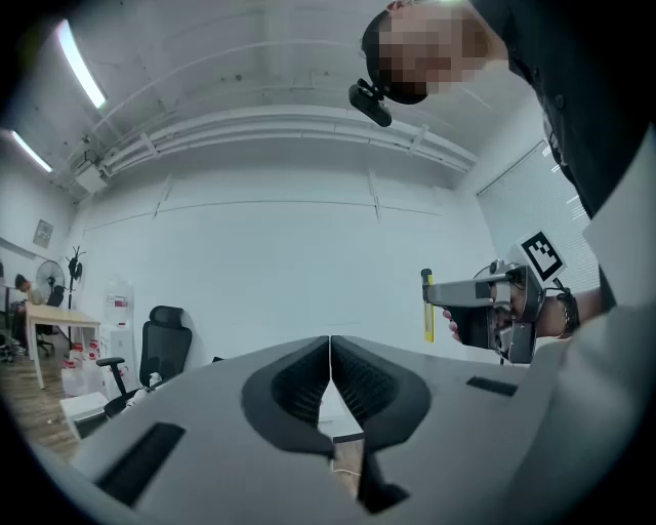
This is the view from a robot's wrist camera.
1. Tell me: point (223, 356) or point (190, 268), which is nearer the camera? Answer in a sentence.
Comparing point (223, 356) and point (190, 268), the smaller distance from the camera belongs to point (223, 356).
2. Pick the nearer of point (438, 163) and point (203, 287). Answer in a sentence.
Comparing point (438, 163) with point (203, 287), the nearer to the camera is point (203, 287).
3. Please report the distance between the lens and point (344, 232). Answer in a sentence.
The distance from the camera to point (344, 232) is 1347 mm.
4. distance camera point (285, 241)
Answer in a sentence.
From the viewpoint of this photo, point (285, 241) is 1264 mm away.
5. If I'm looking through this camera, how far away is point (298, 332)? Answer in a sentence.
The camera sees point (298, 332) at a depth of 1070 mm.
